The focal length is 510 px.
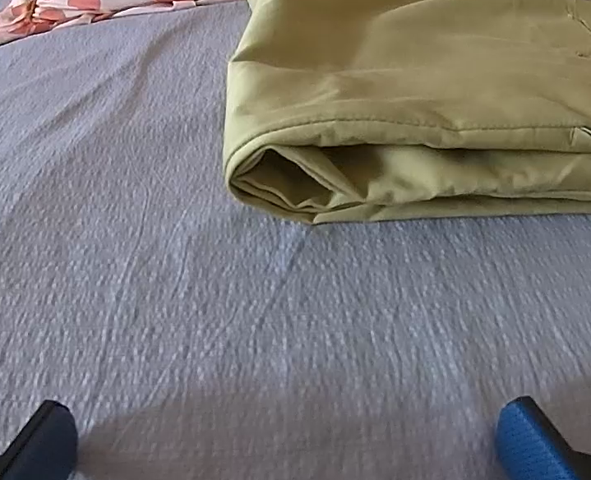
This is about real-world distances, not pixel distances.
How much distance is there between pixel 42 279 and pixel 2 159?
0.288 feet

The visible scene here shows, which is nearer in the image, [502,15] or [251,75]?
[251,75]

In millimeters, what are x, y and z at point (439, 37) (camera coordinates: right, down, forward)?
(81, -115, 260)

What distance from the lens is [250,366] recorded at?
0.420 ft

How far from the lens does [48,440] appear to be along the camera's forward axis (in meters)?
0.09

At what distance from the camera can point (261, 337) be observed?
13.5 centimetres

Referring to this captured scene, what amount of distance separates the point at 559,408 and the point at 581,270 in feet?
0.19

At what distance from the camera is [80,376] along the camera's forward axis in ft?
0.41

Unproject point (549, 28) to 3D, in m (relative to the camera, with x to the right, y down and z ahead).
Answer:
(0.166, -0.141, 0.280)

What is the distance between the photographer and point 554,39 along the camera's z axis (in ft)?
0.88

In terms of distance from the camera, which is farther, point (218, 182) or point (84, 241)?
point (218, 182)

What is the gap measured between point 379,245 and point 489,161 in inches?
1.86

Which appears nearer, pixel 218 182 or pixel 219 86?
pixel 218 182

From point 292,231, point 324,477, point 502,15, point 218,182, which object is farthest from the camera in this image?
point 502,15

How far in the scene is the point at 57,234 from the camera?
0.16m

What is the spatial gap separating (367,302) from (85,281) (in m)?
0.09

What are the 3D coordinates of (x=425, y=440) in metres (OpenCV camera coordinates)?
(0.032, 0.048, 0.112)

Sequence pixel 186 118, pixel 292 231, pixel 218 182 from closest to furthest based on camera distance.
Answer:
1. pixel 292 231
2. pixel 218 182
3. pixel 186 118

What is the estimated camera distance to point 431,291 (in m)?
0.15

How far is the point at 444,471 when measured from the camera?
10.6cm

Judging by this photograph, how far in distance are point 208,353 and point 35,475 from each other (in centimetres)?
5.8

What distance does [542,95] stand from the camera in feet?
0.57

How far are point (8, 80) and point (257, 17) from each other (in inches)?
6.64
